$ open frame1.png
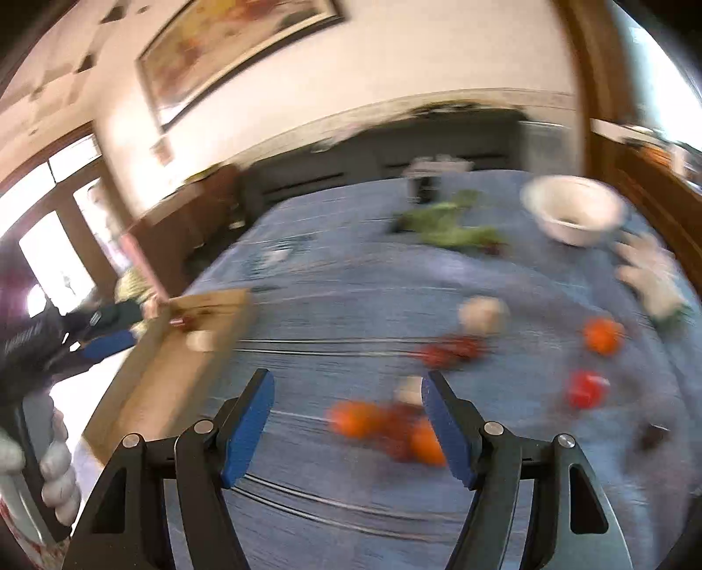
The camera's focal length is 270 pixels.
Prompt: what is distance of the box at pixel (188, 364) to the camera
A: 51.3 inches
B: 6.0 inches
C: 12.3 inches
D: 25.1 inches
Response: C

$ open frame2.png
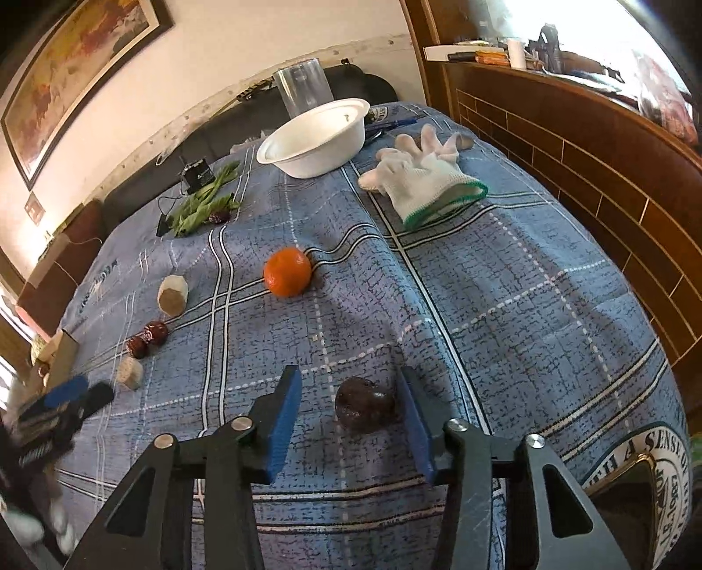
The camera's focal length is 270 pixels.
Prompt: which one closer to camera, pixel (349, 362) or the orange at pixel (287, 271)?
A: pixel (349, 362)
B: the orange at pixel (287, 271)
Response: A

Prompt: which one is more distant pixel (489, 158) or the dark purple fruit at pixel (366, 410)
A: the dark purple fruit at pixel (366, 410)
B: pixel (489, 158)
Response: B

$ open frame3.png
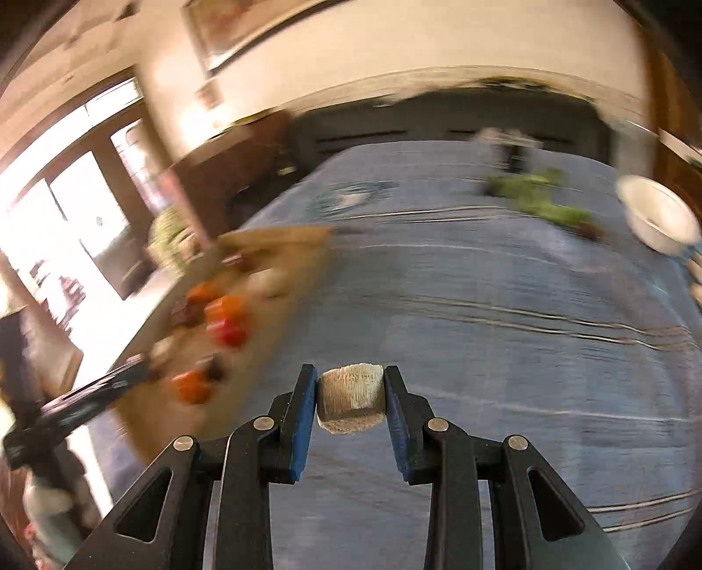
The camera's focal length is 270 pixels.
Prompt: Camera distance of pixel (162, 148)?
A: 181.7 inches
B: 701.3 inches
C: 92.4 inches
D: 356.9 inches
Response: C

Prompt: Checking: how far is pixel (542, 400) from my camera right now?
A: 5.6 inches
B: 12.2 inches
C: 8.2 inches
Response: A

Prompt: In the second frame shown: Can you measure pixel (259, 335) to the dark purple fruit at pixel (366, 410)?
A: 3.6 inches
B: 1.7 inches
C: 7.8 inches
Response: A

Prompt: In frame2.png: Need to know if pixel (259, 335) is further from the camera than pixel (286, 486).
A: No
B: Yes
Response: B

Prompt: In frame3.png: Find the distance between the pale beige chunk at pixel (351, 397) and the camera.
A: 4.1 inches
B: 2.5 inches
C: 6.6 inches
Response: A

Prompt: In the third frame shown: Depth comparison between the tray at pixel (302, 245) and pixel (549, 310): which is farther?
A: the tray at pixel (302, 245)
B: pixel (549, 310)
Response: A

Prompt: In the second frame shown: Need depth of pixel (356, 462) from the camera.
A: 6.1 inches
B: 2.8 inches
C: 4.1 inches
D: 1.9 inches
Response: C

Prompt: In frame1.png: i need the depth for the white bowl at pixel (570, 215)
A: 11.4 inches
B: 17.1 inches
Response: A

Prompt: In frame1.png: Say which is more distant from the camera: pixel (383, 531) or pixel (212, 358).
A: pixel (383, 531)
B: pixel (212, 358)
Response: B

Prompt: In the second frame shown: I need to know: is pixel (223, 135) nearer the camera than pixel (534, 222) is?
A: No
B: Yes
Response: A

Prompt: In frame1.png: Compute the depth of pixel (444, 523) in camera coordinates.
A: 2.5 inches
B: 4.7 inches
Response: B

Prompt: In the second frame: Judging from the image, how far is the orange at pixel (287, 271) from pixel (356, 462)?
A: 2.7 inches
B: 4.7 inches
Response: B

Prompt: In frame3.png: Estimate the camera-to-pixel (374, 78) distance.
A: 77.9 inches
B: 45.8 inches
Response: B

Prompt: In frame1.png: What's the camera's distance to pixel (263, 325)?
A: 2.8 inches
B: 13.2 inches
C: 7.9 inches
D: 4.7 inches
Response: B

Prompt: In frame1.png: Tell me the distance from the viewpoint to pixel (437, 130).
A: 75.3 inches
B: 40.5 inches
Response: B

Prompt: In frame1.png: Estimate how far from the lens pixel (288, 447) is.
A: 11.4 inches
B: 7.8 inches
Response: B

